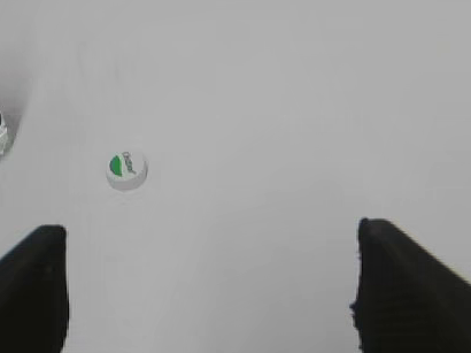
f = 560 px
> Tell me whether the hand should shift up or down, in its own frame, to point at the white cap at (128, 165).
Down
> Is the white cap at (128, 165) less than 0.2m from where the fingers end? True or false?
False
